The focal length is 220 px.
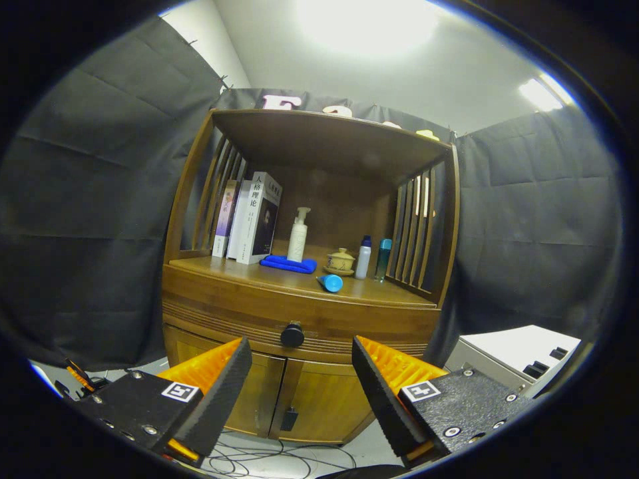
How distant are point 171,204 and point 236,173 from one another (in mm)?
569

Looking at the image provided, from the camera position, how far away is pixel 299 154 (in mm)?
597

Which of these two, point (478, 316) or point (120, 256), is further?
point (478, 316)

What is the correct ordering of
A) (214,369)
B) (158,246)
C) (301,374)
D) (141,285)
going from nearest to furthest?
(214,369), (301,374), (141,285), (158,246)

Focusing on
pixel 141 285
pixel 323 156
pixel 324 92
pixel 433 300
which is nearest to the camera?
pixel 433 300

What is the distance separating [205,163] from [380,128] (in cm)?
93.2

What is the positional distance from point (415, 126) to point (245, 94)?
113.8 cm

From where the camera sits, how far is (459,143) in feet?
3.820

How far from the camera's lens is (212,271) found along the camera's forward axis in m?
0.357

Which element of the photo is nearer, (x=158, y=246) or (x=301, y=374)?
(x=301, y=374)

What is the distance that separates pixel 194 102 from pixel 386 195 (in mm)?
1278

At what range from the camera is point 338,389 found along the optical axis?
1.110 ft

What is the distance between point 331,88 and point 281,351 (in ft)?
5.710

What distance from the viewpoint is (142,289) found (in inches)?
28.29

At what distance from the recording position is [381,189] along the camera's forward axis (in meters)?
0.745

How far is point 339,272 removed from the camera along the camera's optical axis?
0.593m

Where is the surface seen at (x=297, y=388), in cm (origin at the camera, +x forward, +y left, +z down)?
(33.4, 3.7, 34.0)

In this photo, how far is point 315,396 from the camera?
0.336 meters

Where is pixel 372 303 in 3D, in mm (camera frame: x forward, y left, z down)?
(358, -94, 127)

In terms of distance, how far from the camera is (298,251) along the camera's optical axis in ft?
2.007

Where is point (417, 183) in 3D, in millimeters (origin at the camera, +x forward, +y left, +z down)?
(578, -291, -188)

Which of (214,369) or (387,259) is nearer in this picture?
(214,369)

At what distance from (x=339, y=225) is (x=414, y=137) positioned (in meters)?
0.419
